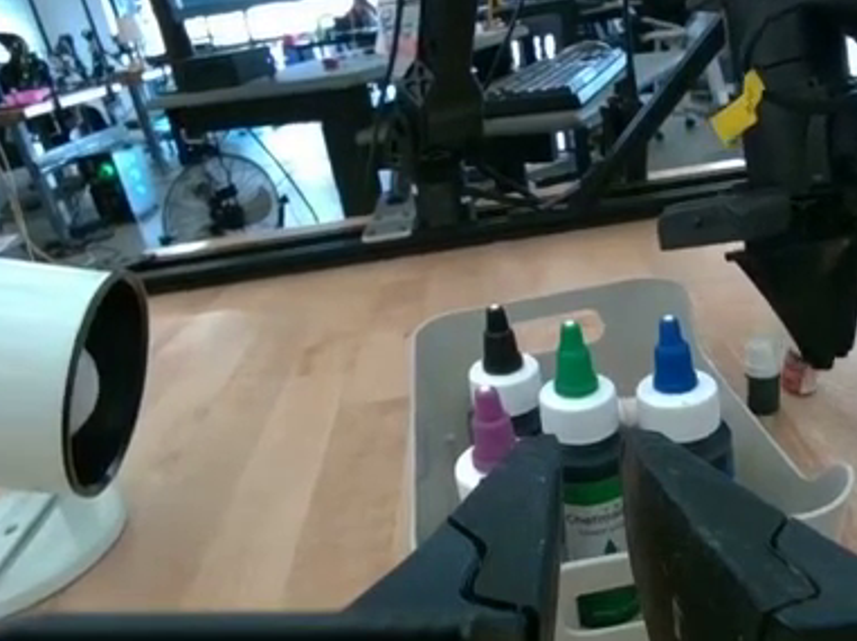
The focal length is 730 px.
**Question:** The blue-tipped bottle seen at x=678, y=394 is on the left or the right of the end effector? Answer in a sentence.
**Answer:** With respect to the fingers, the blue-tipped bottle seen at x=678, y=394 is located on the right.

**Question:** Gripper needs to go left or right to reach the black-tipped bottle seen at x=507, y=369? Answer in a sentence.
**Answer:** Relative to my fingers, the black-tipped bottle seen at x=507, y=369 is on my left.

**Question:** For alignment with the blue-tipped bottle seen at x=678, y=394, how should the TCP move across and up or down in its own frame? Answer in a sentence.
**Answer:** Aligning the claw with the blue-tipped bottle seen at x=678, y=394 in gripper coordinates takes 4.3cm right and 5.0cm down.

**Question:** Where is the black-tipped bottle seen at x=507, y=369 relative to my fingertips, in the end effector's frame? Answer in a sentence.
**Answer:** In the end effector's own frame, reaching the black-tipped bottle seen at x=507, y=369 takes a move of 1.4cm left, 5.2cm down and 15.0cm forward.

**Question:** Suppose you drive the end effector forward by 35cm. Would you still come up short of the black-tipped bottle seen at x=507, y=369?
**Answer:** No

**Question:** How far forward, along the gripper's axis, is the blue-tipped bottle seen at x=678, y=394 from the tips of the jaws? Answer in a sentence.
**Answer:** The forward offset of the blue-tipped bottle seen at x=678, y=394 from the gripper's fingertips along the tool axis is 12.4cm.

